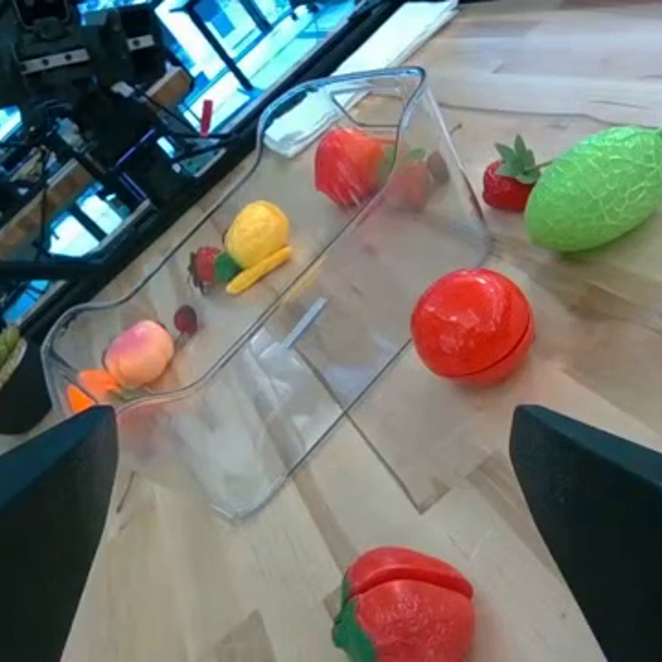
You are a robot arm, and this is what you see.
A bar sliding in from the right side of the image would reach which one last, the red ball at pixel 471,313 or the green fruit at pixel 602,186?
the red ball
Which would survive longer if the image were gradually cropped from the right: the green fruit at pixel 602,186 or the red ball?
the red ball
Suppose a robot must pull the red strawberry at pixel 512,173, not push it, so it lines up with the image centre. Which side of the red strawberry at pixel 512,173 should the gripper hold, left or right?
left
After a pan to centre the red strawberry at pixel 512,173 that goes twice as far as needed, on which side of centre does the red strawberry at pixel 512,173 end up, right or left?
left
